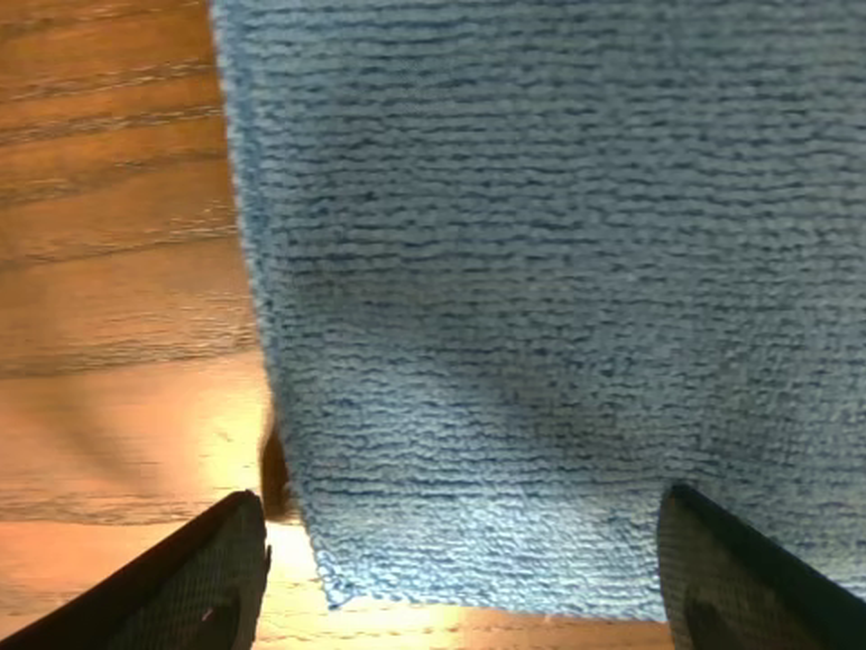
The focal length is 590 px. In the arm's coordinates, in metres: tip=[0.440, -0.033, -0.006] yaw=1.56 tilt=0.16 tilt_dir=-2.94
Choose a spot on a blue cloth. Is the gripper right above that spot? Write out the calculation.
Blue cloth: at (641, 222)
Spot straight below the gripper: (452, 528)
Offset right in the image ≈ 0.025 m
Offset up in the image ≈ 0.051 m
Image right, in the arm's axes = (cos(yaw), sin(yaw)) = (cos(1.56), sin(1.56)) = (0.011, 1.000)
Image up, in the arm's axes = (-sin(yaw), cos(yaw)) = (-1.000, 0.011)
Move = offset right × image right + offset up × image up = 0.025 × (0.011, 1.000) + 0.051 × (-1.000, 0.011) = (-0.051, 0.026) m
Goal = tip + move = (0.440, -0.033) + (-0.051, 0.026) = (0.389, -0.007) m
Length of the move = √((-0.051)² + 0.026²) = 0.057 m
Lined up (within 0.02 m)? 0.057 ≥ 0.02, so no
